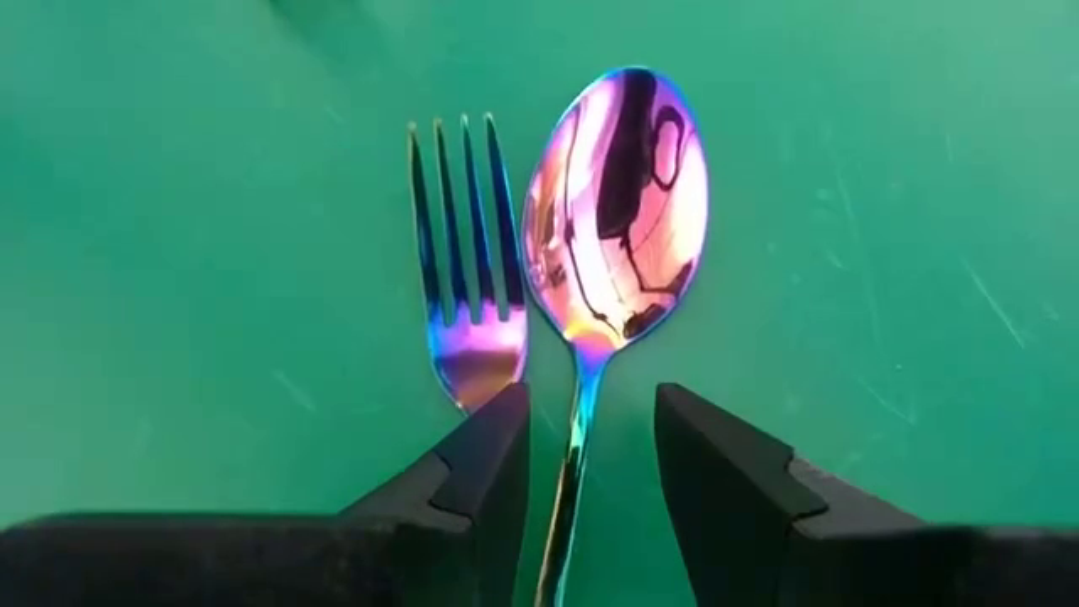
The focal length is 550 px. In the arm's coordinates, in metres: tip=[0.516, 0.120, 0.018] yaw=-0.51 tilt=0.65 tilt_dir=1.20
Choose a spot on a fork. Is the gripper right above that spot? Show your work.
Fork: pixel (479, 344)
Spot straight below the gripper: (597, 403)
Offset right in the image ≈ -0.026 m
Offset up in the image ≈ 0.013 m
Image right, in the arm's axes = (cos(yaw), sin(yaw)) = (cos(-0.51), sin(-0.51)) = (0.873, -0.488)
Image up, in the arm's axes = (-sin(yaw), cos(yaw)) = (0.488, 0.873)
Move = offset right × image right + offset up × image up = -0.026 × (0.873, -0.488) + 0.013 × (0.488, 0.873) = (-0.016, 0.024) m
Target = tip + move = (0.516, 0.120) + (-0.016, 0.024) = (0.500, 0.144) m
Length of the move = √((-0.016)² + 0.024²) = 0.029 m
Lined up (within 0.02 m)? 0.029 ≥ 0.02, so no
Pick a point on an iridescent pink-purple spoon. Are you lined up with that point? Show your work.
Iridescent pink-purple spoon: pixel (616, 186)
Spot straight below the gripper: (597, 403)
Offset right in the image ≈ 0.006 m
Offset up in the image ≈ 0.045 m
Image right, in the arm's axes = (cos(yaw), sin(yaw)) = (cos(-0.51), sin(-0.51)) = (0.873, -0.488)
Image up, in the arm's axes = (-sin(yaw), cos(yaw)) = (0.488, 0.873)
Move = offset right × image right + offset up × image up = 0.006 × (0.873, -0.488) + 0.045 × (0.488, 0.873) = (0.027, 0.036) m
Target = tip + move = (0.516, 0.120) + (0.027, 0.036) = (0.543, 0.156) m
Length of the move = √(0.027² + 0.036²) = 0.045 m
Lined up (within 0.02 m)? 0.045 ≥ 0.02, so no
